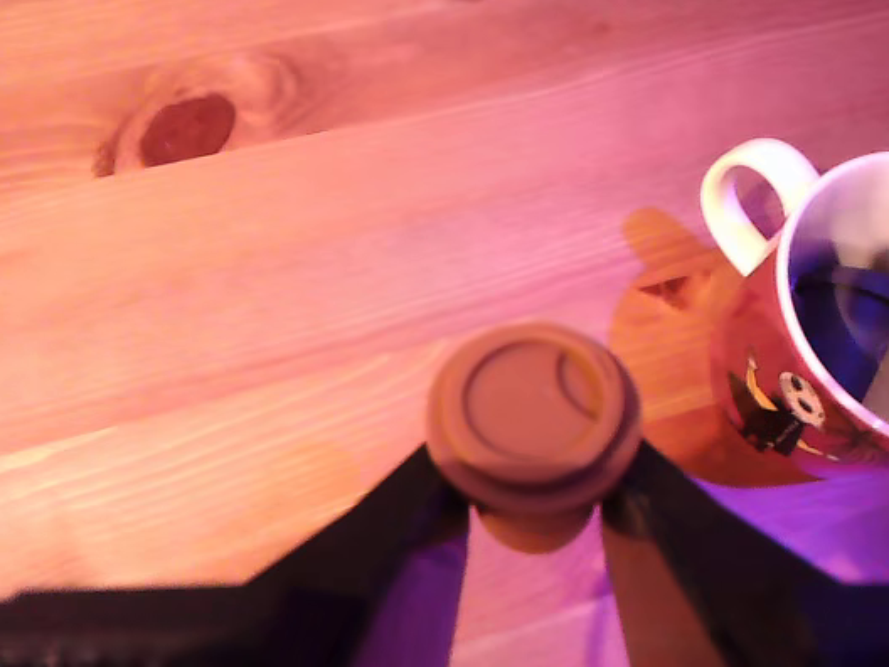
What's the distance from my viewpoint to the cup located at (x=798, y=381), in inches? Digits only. 7.6
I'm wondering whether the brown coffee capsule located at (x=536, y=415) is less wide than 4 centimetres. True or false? true
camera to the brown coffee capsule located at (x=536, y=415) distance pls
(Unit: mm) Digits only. 104
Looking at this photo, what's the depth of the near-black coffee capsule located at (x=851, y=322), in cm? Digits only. 23.6
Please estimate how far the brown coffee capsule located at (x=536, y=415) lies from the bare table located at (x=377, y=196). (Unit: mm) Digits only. 193
